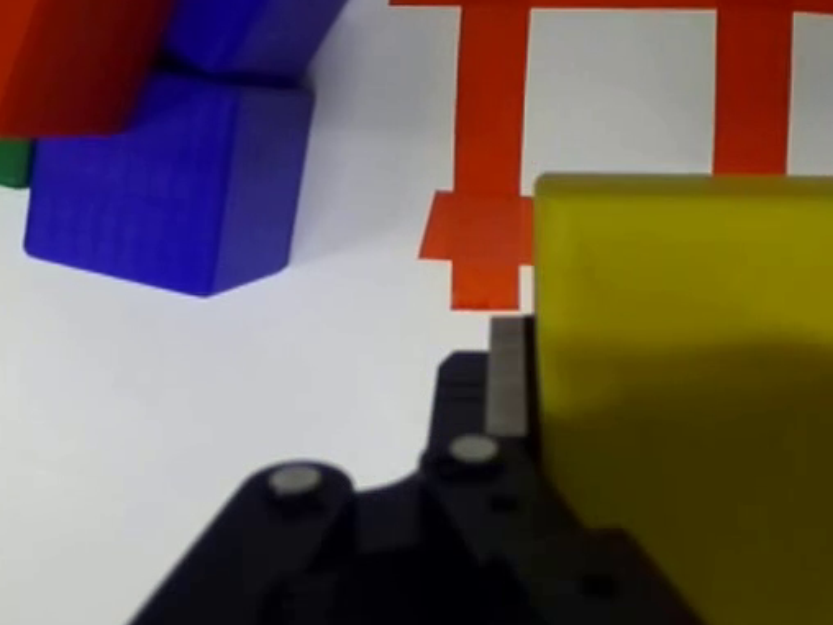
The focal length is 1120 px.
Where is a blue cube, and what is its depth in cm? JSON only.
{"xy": [166, 200], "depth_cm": 25.7}
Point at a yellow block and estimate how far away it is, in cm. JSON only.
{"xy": [763, 307], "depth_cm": 12.7}
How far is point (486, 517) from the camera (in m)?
0.110
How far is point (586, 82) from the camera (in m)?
0.284
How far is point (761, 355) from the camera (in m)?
0.128
